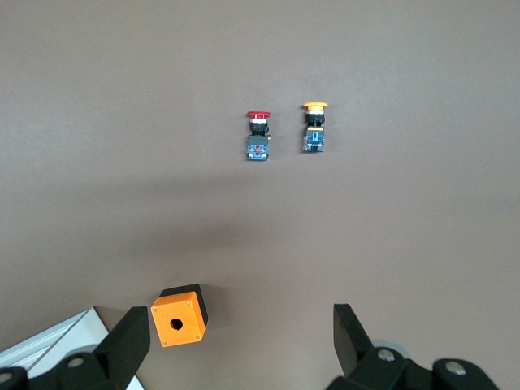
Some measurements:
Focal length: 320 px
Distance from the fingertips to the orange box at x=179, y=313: 0.409m.
